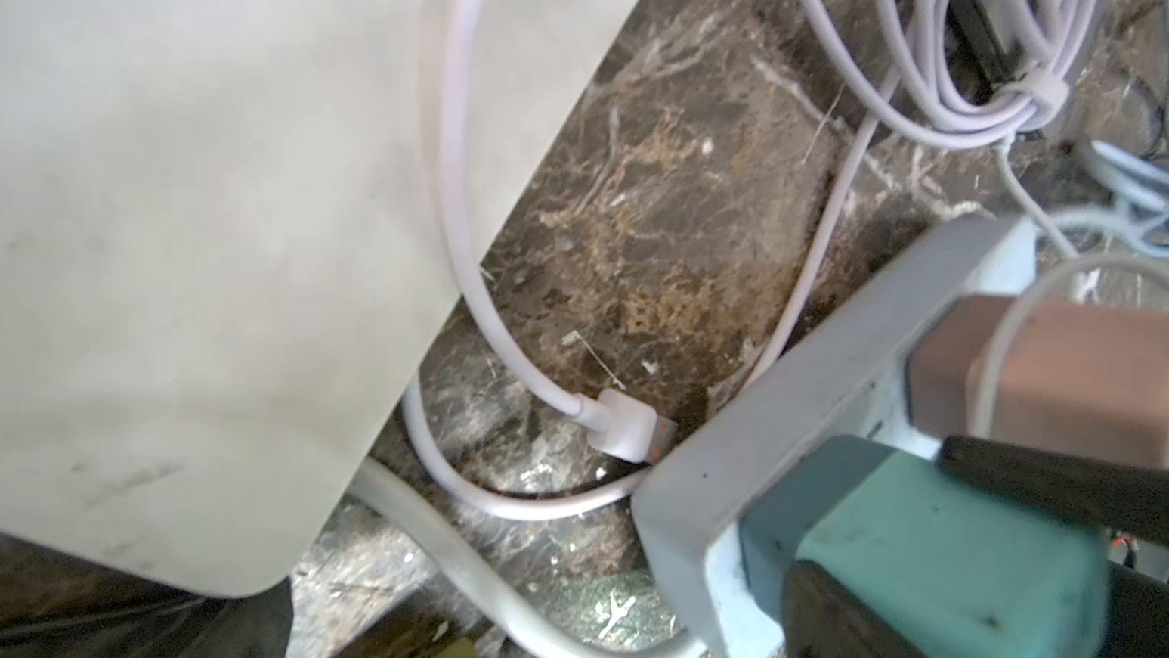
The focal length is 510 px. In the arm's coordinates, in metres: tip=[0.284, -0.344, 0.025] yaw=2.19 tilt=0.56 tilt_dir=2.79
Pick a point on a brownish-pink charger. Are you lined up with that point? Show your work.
Brownish-pink charger: at (1065, 383)
Where the gripper would land: (477, 518)
Error right in the image: about 0.108 m
Error up in the image: about 0.031 m
Image right, in the arm's axes = (cos(yaw), sin(yaw)) = (cos(2.19), sin(2.19)) = (-0.580, 0.814)
Image up, in the arm's axes = (-sin(yaw), cos(yaw)) = (-0.814, -0.580)
Move = error right * image right + error up * image up = 0.108 * (-0.580, 0.814) + 0.031 * (-0.814, -0.580) = (-0.088, 0.070) m
Target = tip + move = (0.284, -0.344) + (-0.088, 0.070) = (0.196, -0.274) m
Distance to move = sqrt((-0.088)^2 + 0.070^2) = 0.112 m
Lined up (within 0.02 m)? 0.112 >= 0.02, so no
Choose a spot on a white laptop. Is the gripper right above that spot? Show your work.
White laptop: at (123, 163)
Where the gripper would land: (477, 518)
Error right in the image: about -0.055 m
Error up in the image: about 0.071 m
Image right, in the arm's axes = (cos(yaw), sin(yaw)) = (cos(2.19), sin(2.19)) = (-0.580, 0.814)
Image up, in the arm's axes = (-sin(yaw), cos(yaw)) = (-0.814, -0.580)
Move = error right * image right + error up * image up = -0.055 * (-0.580, 0.814) + 0.071 * (-0.814, -0.580) = (-0.026, -0.086) m
Target = tip + move = (0.284, -0.344) + (-0.026, -0.086) = (0.258, -0.430) m
Distance to move = sqrt((-0.026)^2 + (-0.086)^2) = 0.090 m
Lined up (within 0.02 m)? 0.090 >= 0.02, so no
